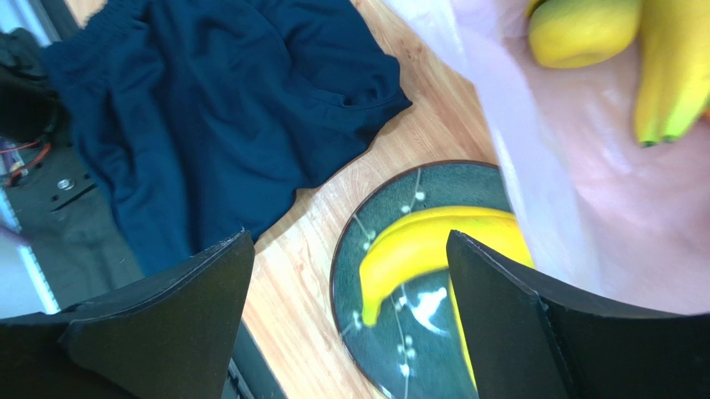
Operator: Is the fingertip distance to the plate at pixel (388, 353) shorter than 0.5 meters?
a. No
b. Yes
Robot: b. Yes
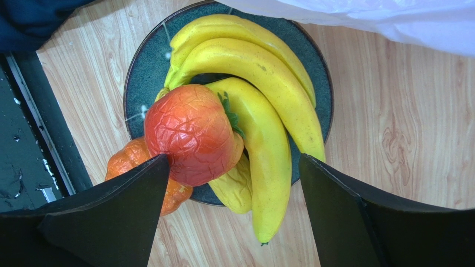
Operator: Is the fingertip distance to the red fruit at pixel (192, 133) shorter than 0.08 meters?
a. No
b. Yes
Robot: b. Yes
